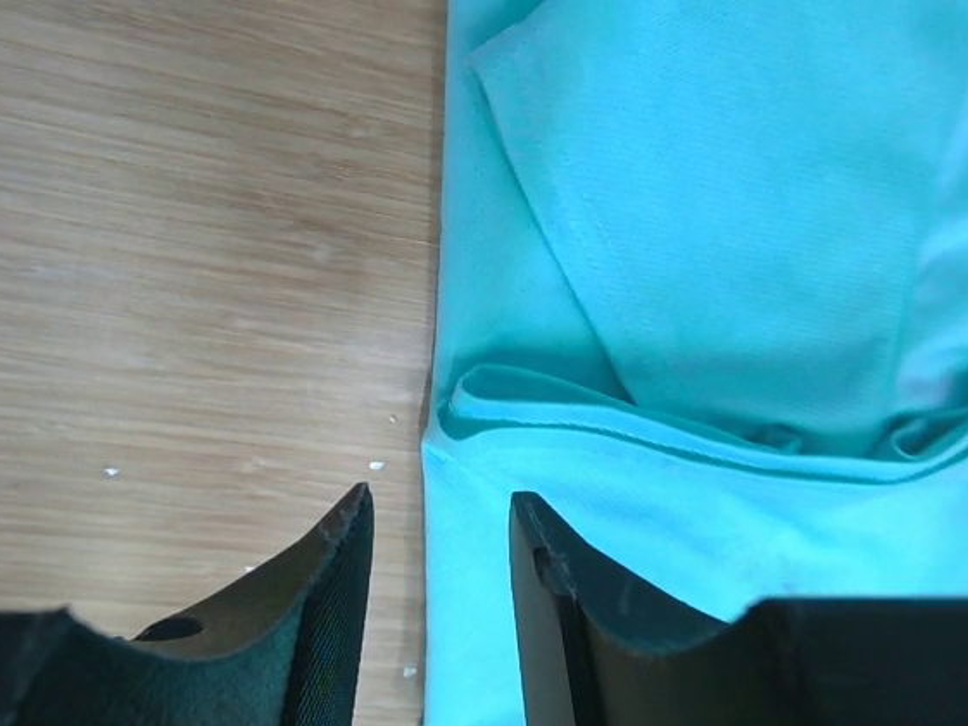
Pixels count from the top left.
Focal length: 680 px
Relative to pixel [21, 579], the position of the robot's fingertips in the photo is higher.
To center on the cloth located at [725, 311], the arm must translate right.
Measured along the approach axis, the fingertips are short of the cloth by 2.7 inches.
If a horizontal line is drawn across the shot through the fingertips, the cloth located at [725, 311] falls above it.
